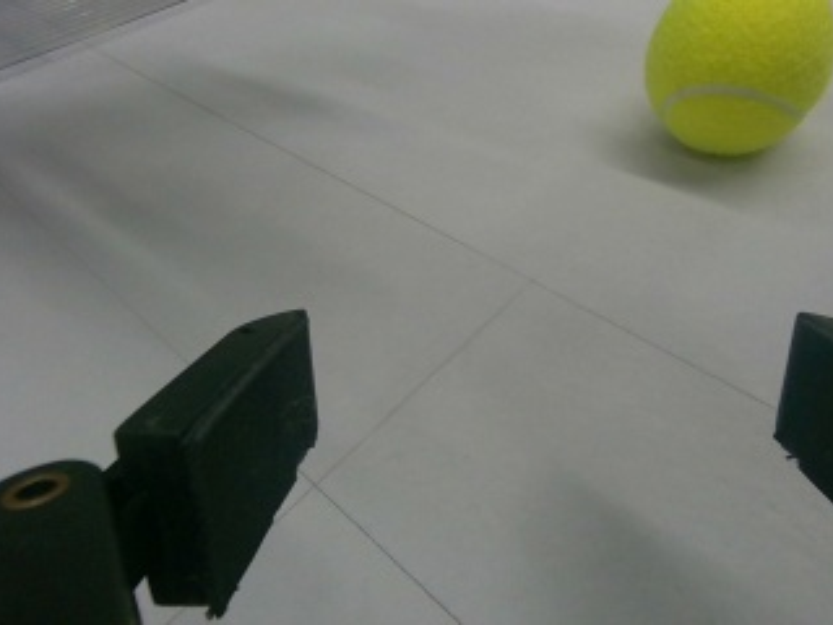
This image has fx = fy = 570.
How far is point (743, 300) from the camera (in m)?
0.182
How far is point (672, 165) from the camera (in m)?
0.231
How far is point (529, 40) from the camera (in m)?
0.314
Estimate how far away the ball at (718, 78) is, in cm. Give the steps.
Actual size: about 6.2 cm
Opposite edges: (646, 78), (831, 78)
Size in the image = 831 - 646 = 185 px
Distance from the camera = focal length * actual size / size in the image = 570 * 6.2 / 185 = 19.1 cm
